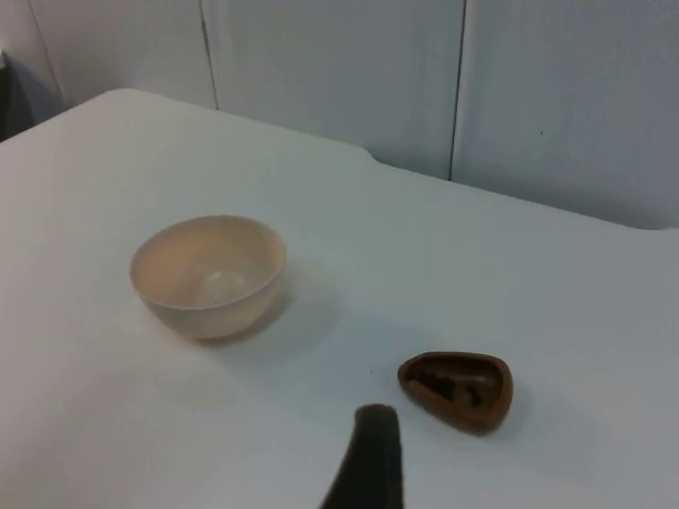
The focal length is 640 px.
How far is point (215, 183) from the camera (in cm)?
84.4
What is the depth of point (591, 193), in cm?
77.1
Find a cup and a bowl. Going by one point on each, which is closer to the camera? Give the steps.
Cup: at (456, 389), depth ≈ 54.2 cm
Bowl: at (209, 274), depth ≈ 66.9 cm
Depths: 54.2 < 66.9
Closer to the camera: cup
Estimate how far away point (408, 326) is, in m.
0.62
